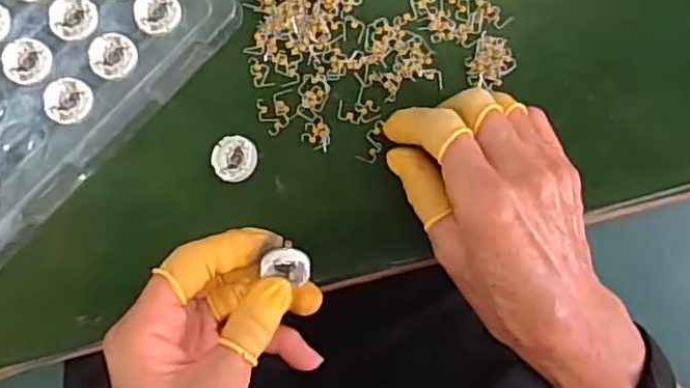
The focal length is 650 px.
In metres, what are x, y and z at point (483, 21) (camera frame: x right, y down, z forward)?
(0.075, -0.095, 0.345)

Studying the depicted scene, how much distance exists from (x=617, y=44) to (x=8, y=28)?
323 millimetres

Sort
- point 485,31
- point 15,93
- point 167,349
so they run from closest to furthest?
point 167,349 → point 15,93 → point 485,31

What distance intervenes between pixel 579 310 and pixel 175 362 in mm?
182

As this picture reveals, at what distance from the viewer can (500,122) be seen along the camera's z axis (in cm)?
29.6

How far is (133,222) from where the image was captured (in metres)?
0.336

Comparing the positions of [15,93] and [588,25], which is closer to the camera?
[15,93]

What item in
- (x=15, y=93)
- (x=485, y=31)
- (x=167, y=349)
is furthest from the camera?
(x=485, y=31)

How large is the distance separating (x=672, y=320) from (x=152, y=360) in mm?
1180

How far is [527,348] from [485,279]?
0.040 metres

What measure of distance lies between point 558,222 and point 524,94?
8.8 cm

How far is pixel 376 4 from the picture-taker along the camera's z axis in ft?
1.111

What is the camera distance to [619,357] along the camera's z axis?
316mm

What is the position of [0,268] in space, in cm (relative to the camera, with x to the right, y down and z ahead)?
(-17.0, 3.5, 32.2)

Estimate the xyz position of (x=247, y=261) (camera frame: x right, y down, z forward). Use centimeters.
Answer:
(-4.5, 3.0, 30.3)

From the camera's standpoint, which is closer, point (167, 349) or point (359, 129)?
point (167, 349)

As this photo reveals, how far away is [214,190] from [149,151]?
3.9 centimetres

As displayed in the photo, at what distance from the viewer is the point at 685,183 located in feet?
1.186

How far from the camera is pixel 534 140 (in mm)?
308

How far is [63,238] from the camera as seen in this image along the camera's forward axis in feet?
1.079

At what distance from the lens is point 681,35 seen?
0.358 meters

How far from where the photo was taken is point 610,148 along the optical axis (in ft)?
1.177
